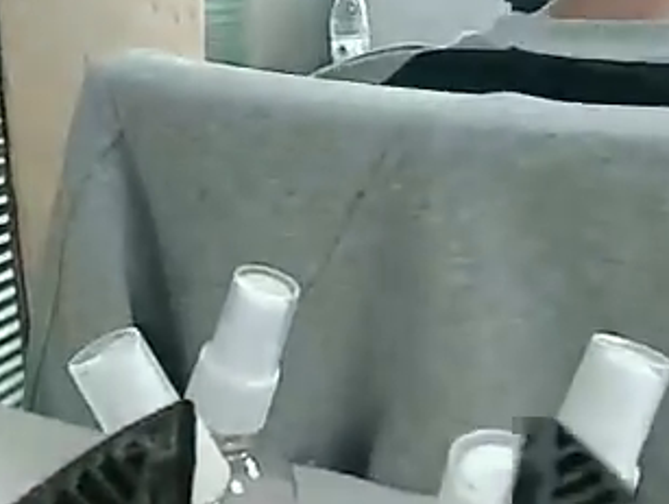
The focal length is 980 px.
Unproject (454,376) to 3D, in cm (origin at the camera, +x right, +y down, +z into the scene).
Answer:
(5.1, 5.3, 42.3)

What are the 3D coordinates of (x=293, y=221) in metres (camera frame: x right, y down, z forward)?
(-0.018, -0.013, 0.431)

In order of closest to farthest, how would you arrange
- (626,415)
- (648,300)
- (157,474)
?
(157,474) → (626,415) → (648,300)

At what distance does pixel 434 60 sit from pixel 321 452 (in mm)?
197

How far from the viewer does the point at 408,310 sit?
42.1 centimetres

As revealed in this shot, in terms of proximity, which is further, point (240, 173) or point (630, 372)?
point (240, 173)

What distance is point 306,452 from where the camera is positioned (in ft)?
1.532

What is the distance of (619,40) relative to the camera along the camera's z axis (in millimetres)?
464

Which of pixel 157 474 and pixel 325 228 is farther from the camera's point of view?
pixel 325 228

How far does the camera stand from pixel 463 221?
39.8 cm

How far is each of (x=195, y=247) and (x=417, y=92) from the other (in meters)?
0.130

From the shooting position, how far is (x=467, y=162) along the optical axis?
0.390m

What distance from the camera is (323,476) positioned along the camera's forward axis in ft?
1.503

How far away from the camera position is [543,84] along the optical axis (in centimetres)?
45.1

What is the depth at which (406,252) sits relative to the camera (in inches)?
16.25

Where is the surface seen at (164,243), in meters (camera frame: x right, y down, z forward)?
(-0.081, -0.004, 0.467)

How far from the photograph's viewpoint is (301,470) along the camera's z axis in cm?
46.3

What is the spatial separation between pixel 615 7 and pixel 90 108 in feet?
0.839

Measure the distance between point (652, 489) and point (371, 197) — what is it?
16.9cm

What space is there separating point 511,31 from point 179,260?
0.643 ft

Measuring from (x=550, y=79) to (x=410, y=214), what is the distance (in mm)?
101

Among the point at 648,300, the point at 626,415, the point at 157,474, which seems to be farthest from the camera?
the point at 648,300

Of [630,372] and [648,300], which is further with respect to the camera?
[648,300]
